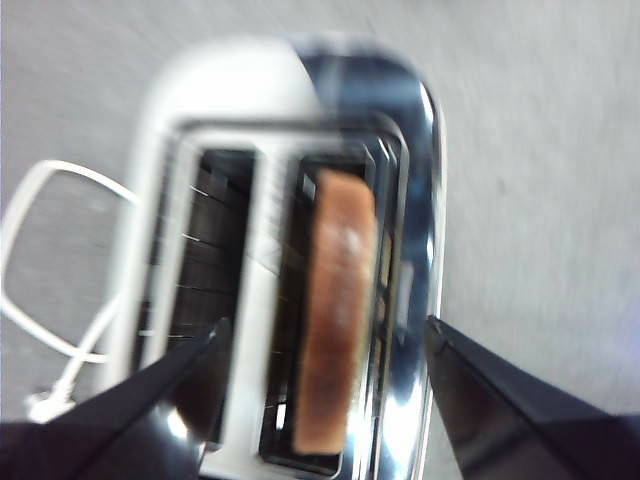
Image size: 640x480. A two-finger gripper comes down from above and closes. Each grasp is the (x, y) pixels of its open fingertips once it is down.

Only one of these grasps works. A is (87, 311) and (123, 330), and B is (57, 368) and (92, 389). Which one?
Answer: B

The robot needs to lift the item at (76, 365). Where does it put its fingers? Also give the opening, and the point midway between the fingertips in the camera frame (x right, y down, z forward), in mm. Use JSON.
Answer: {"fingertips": [[63, 369], [89, 378]], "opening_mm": 30, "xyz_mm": [-236, 125, 429]}

